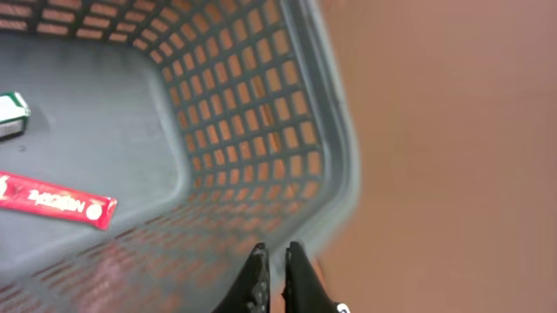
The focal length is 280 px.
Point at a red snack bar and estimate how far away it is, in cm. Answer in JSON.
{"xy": [31, 196], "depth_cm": 25.3}
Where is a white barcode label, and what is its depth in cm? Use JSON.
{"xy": [12, 127], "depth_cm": 25.0}
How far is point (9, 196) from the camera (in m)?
0.24
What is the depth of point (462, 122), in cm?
45.5
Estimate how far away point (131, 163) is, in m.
0.34
